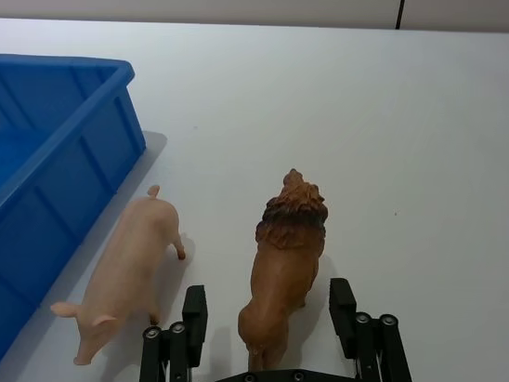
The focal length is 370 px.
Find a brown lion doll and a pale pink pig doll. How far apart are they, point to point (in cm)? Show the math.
Brown lion doll: at (283, 256), depth ~ 16.6 cm
Pale pink pig doll: at (129, 266), depth ~ 18.1 cm
Gap across the image ~ 7.5 cm
Depth gap = 18.1 - 16.6 = 1.5 cm
Straight-line distance = sqrt(gap across the image**2 + depth gap**2) = sqrt(7.5**2 + 1.5**2) = 7.6 cm
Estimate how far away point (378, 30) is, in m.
0.419
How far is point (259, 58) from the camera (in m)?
0.404
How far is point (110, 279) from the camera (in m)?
0.174
